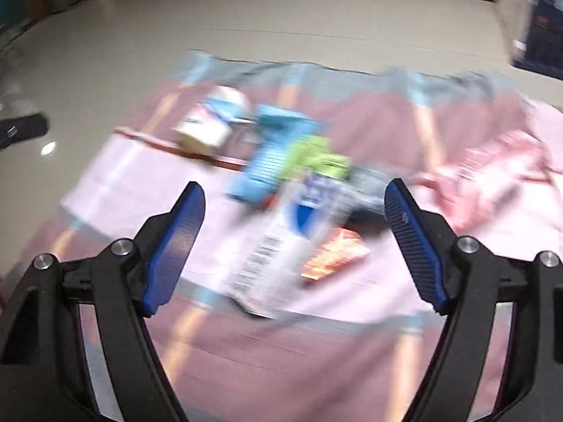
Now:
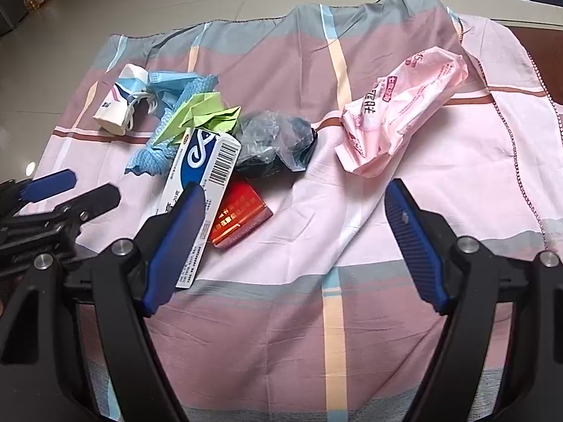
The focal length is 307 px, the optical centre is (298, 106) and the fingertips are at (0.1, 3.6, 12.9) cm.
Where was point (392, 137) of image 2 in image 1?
[481, 204]
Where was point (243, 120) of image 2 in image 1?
[351, 168]
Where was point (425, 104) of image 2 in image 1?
[508, 179]
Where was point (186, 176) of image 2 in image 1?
[292, 213]
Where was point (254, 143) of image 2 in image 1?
[361, 192]
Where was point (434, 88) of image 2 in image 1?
[518, 166]
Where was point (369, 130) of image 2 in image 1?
[464, 196]
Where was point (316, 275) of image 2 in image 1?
[400, 316]
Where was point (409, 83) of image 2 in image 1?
[498, 159]
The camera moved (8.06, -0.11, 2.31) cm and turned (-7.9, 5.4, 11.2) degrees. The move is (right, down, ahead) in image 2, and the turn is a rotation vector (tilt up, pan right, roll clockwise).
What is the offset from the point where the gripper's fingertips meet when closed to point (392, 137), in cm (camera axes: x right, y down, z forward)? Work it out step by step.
In image 1: (481, 204)
Lens distortion: too large to triangulate
Depth ≈ 22.1 cm
Right of the camera ≈ 7.0 cm
Down from the camera ≈ 2.3 cm
Offset = (right, down, depth) - fingertips = (7.0, 2.3, 22.1) - (0.1, 3.6, 12.9) = (6.9, -1.3, 9.2) cm
Between the fingers? no
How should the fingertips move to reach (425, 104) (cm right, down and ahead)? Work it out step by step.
In image 1: (508, 179)
Lens distortion: too large to triangulate
Depth ≈ 22.5 cm
Right of the camera ≈ 9.9 cm
Down from the camera ≈ -0.2 cm
Offset = (right, down, depth) - fingertips = (9.9, -0.2, 22.5) - (0.1, 3.6, 12.9) = (9.8, -3.8, 9.6) cm
Between the fingers? no
